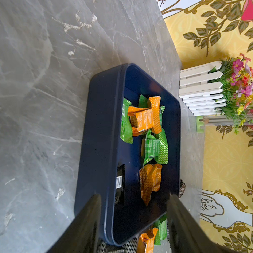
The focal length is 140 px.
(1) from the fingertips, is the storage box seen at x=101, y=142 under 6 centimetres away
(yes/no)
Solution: No
